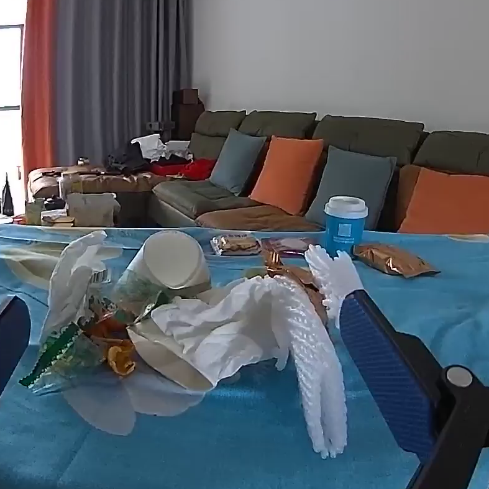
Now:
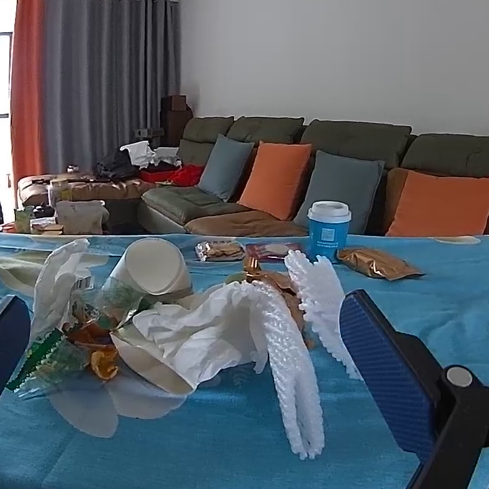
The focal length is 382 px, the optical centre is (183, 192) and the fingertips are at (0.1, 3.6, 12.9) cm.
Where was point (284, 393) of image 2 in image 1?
[309, 390]
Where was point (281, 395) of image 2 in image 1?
[306, 392]
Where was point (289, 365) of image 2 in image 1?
[316, 361]
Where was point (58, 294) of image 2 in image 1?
[74, 287]
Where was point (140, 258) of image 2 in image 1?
[159, 251]
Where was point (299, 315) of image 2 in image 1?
[323, 311]
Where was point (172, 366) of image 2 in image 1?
[192, 362]
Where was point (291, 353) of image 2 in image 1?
[318, 349]
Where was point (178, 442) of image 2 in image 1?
[196, 439]
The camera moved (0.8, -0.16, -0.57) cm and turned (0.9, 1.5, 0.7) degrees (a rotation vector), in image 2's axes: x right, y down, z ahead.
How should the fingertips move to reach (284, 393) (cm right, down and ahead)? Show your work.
Match in image 1: (309, 390)
Lens distortion: too large to triangulate
Depth by eye ≈ 17.3 cm
Right of the camera ≈ 5.2 cm
Down from the camera ≈ 10.4 cm
Offset = (right, down, depth) - fingertips = (5.2, 10.4, 17.3) - (0.1, 3.6, 12.9) = (5.1, 6.8, 4.4) cm
Would closing now pinch that exact spot? no
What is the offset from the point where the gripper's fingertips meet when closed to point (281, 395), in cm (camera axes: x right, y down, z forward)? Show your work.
Match in image 1: (306, 392)
Lens distortion: too large to triangulate
Depth by eye ≈ 17.5 cm
Right of the camera ≈ 5.1 cm
Down from the camera ≈ 10.6 cm
Offset = (right, down, depth) - fingertips = (5.1, 10.6, 17.5) - (0.1, 3.6, 12.9) = (5.0, 7.0, 4.6) cm
Would closing now pinch that exact spot? no
